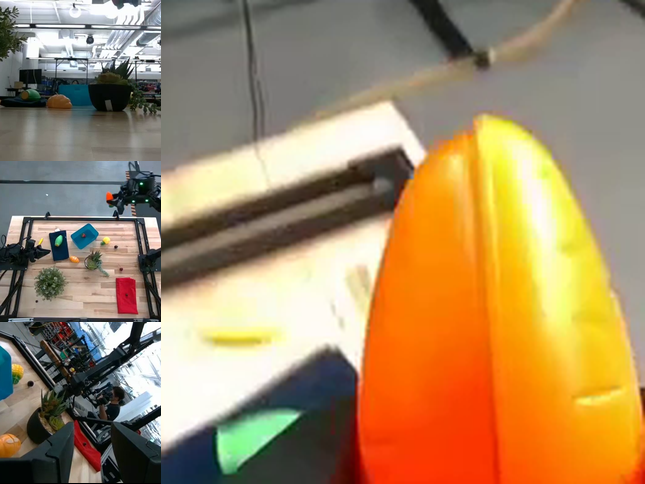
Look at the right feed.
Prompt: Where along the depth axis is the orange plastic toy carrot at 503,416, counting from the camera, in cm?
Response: 8.0 cm.

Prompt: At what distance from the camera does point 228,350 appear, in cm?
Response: 70.2 cm.

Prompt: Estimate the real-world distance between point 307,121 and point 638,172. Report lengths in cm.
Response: 100.8 cm.

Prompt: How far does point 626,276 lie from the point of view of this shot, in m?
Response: 1.852 m.

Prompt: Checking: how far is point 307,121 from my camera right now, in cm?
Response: 248.8 cm.

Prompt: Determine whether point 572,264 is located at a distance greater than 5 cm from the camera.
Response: Yes.

